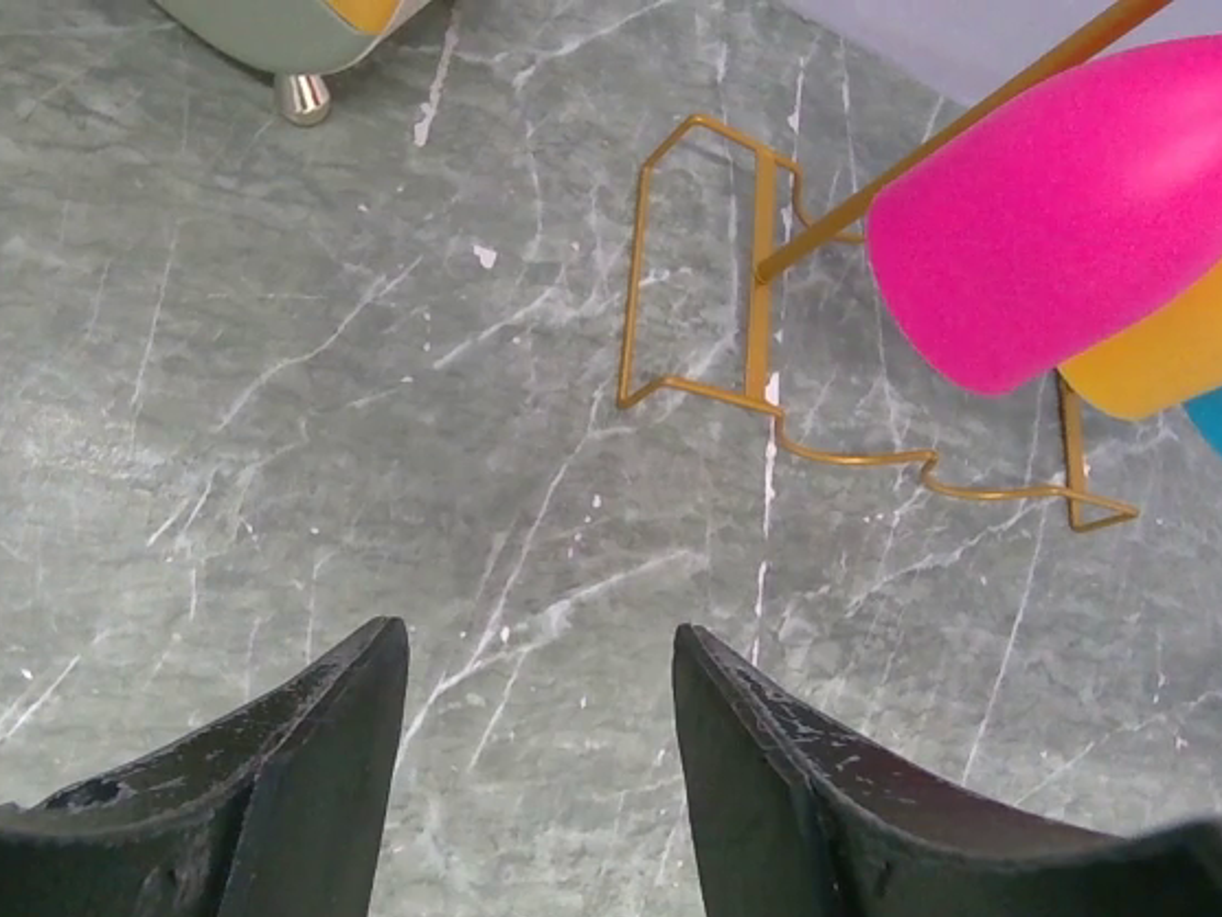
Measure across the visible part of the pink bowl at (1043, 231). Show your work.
Actual span ≈ 7.3 cm
Edge pixels: (1025, 95), (1151, 311)
Span in the image = √((1151 − 1025)² + (311 − 95)²) = 250 px
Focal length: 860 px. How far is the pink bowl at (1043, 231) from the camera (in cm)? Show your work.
Depth = focal length × actual span ÷ span in the image = 860 × 7.3 ÷ 250 = 25.1 cm
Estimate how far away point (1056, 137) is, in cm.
23.7
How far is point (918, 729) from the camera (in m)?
0.474
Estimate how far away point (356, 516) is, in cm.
37.6
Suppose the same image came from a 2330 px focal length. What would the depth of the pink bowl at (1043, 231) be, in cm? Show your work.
Depth = focal length × actual span ÷ span in the image = 2330 × 7.3 ÷ 250 = 68.0 cm
